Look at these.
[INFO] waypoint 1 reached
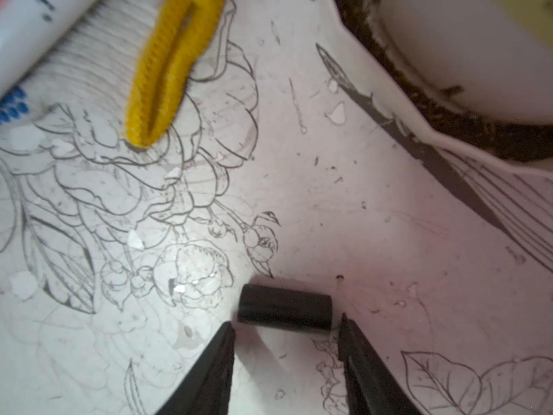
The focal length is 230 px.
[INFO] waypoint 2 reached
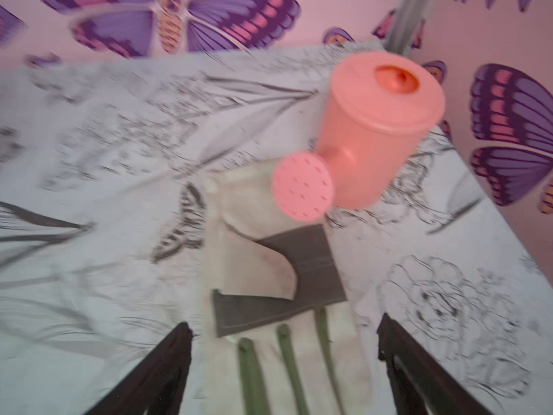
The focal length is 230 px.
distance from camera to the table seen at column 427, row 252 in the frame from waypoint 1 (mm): 90
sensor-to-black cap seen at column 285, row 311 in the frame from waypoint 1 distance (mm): 89
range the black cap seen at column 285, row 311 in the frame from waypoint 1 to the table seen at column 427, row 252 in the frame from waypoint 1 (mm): 60
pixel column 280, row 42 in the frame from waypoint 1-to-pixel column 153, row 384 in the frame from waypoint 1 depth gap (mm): 22
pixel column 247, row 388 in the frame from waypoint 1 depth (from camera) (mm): 103
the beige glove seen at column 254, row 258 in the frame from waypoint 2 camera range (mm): 232
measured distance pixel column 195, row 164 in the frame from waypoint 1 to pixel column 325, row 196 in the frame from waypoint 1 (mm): 51
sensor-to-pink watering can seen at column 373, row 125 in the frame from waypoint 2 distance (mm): 170
